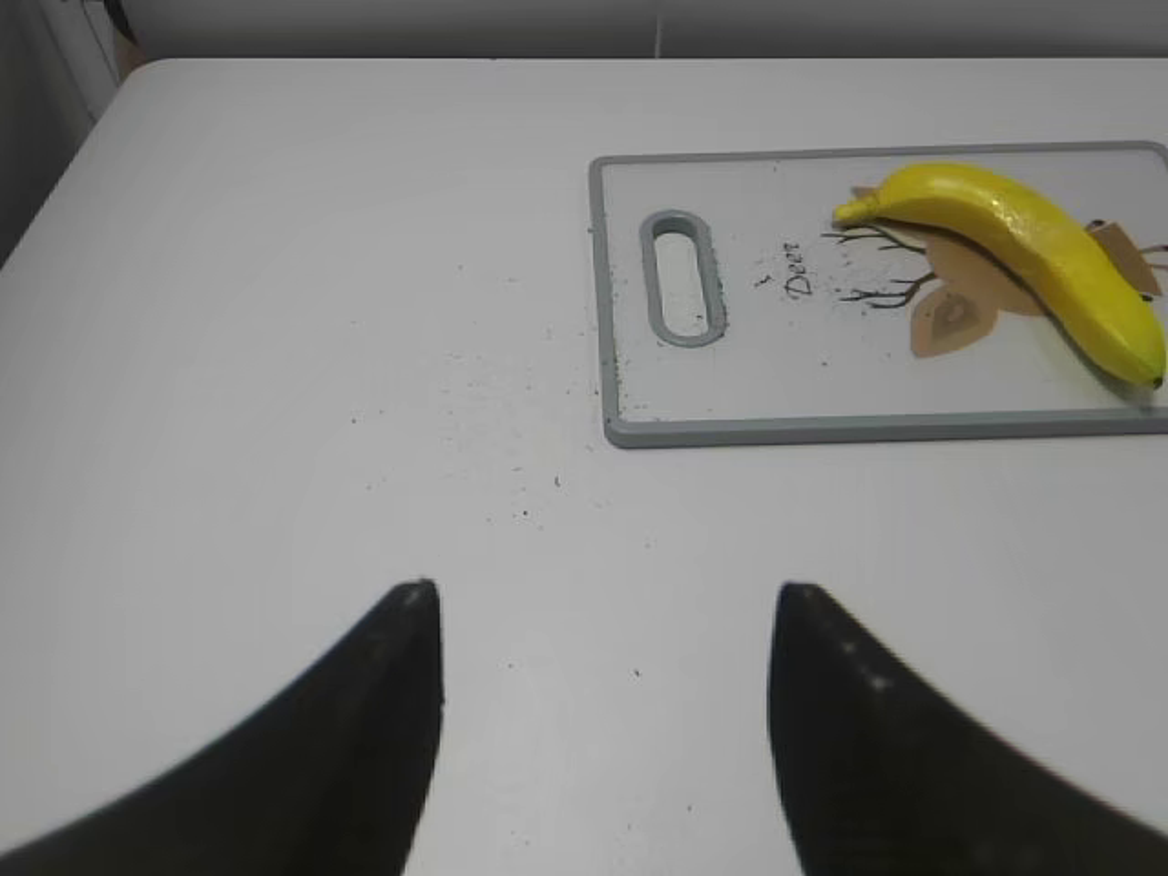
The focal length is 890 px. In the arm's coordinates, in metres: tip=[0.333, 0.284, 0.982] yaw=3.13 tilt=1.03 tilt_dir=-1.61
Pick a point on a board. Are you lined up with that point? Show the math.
Board: at (619, 294)
Where the gripper would land if it went straight down: below the picture
Offset right in the picture ≈ 0.023 m
Offset up in the picture ≈ 0.304 m
Picture right, in the arm's axes = (cos(yaw), sin(yaw)) = (cos(3.13), sin(3.13)) = (-1.000, 0.012)
Picture up, in the arm's axes = (-sin(yaw), cos(yaw)) = (-0.012, -1.000)
Move = offset right * picture right + offset up * picture up = 0.023 * (-1.000, 0.012) + 0.304 * (-0.012, -1.000) = (-0.027, -0.304) m
New position = tip + move = (0.333, 0.284) + (-0.027, -0.304) = (0.306, -0.020) m
Distance to move = sqrt((-0.027)^2 + (-0.304)^2) = 0.305 m
Lined up (within 0.02 m)? 0.305 >= 0.02, so no
